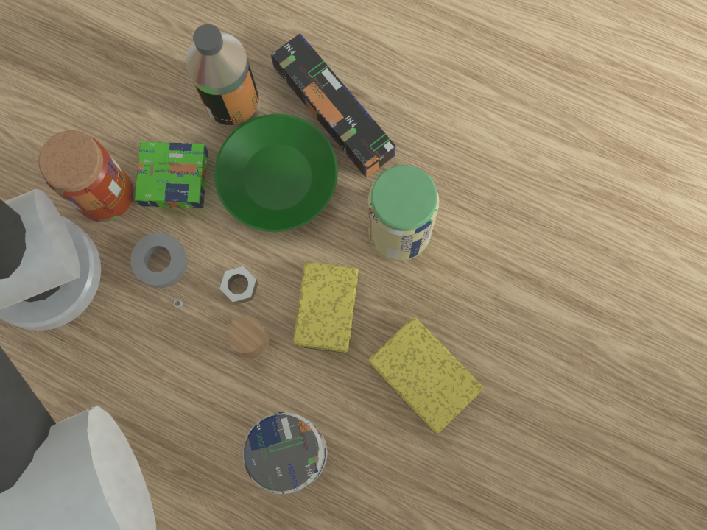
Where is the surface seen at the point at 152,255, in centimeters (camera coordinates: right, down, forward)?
(-24.5, -1.2, 105.0)

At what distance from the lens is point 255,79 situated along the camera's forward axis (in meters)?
1.097

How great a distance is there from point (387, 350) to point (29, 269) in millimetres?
398

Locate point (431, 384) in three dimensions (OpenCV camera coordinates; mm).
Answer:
(89, 136, 979)

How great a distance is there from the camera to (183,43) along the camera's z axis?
43.67 inches

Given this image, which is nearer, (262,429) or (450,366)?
(262,429)

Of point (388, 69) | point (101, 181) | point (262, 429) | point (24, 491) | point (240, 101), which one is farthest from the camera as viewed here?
point (388, 69)

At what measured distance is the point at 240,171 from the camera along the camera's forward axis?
1064mm

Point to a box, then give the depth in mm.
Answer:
(333,105), 1047 mm

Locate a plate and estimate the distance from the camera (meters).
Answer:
(275, 172), 1.066 meters

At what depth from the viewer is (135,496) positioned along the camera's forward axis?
1.926 feet

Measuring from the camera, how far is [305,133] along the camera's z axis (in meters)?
1.062

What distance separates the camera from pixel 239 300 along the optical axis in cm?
101.9

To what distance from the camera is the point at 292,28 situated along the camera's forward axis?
1111 millimetres

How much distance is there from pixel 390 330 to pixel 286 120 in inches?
11.32

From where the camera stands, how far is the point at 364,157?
103.2 centimetres

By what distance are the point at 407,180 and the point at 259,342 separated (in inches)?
9.76

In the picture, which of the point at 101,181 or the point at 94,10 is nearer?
the point at 101,181

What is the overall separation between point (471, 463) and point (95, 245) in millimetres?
520
